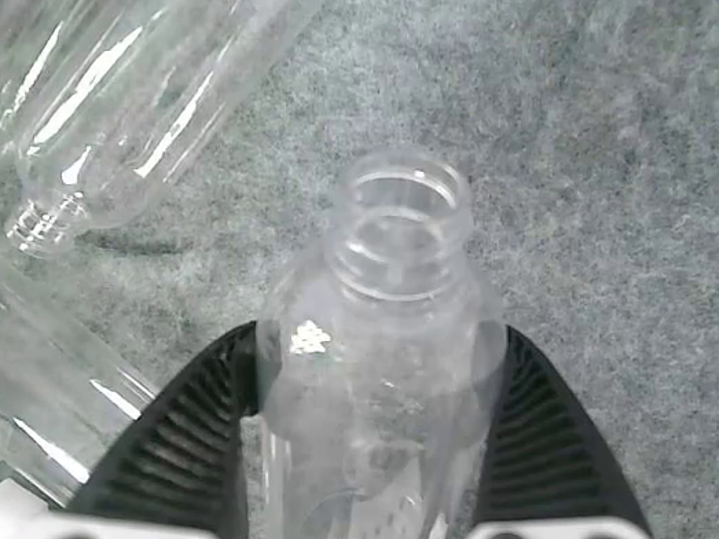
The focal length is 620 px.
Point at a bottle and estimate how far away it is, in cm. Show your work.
Pixel: (219, 3)
Endpoints: (87, 47), (205, 142)
Size in pixels = sqrt((205 - 87)^2 + (142 - 47)^2) = 151 px
Actual size ≈ 4.7 cm
Distance = focal length * actual size / size in pixels = 620 * 4.7 / 151 = 19.3 cm
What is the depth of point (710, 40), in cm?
18.9
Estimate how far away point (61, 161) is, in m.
0.200
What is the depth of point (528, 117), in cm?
19.3
